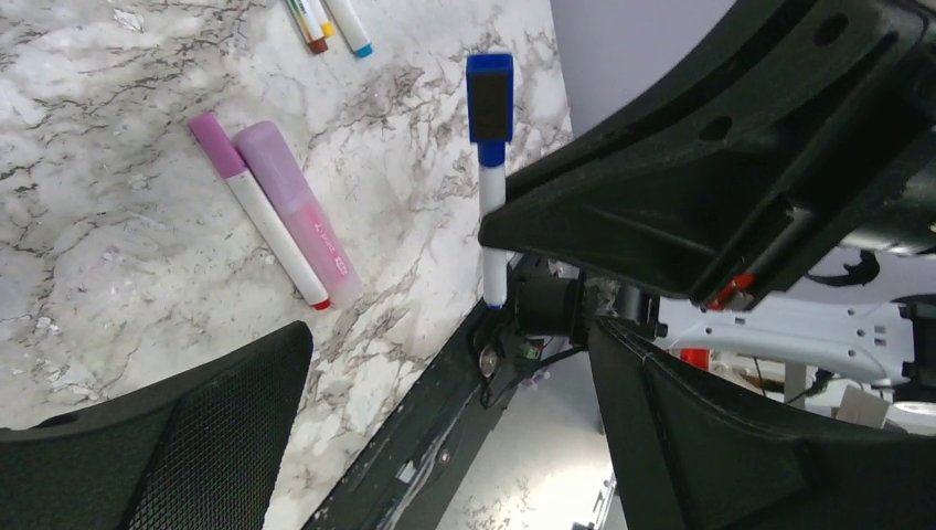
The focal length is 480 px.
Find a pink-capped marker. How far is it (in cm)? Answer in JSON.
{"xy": [212, 138], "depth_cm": 22.8}
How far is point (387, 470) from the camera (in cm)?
35.5
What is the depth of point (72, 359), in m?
0.19
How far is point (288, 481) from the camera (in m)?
0.28
